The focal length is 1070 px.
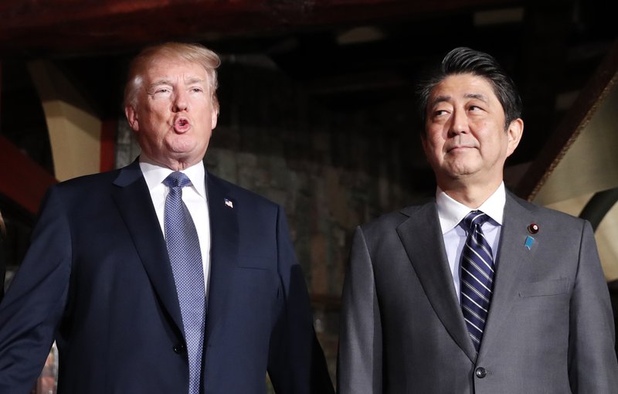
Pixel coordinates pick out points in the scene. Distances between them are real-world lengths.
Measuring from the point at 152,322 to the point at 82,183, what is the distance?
394 mm

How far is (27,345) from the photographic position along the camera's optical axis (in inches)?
90.0

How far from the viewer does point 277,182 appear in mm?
6004

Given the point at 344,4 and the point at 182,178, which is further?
the point at 344,4

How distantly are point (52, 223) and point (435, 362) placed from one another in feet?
2.92

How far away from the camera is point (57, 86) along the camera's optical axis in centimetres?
521

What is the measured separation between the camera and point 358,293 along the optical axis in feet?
7.72

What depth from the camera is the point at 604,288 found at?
90.0 inches

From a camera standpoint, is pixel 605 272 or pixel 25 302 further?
pixel 605 272

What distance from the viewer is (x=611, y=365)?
222 cm

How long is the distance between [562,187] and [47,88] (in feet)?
8.35

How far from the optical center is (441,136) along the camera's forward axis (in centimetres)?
237

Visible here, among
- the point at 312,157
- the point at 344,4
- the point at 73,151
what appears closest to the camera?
the point at 344,4

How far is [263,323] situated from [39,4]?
2.16 metres

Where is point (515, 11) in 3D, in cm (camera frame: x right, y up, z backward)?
(114, 102, -591)

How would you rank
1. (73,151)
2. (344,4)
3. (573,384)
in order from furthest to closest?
(73,151), (344,4), (573,384)

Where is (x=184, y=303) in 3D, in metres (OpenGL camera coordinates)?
(-0.27, -0.23, -2.34)

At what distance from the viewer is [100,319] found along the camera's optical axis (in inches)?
90.8

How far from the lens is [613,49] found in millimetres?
3609

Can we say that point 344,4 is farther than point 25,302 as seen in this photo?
Yes

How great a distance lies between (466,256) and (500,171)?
0.23 metres

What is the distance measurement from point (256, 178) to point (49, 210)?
3.48 metres

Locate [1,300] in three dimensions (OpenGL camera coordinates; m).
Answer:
(-0.68, -0.23, -2.38)
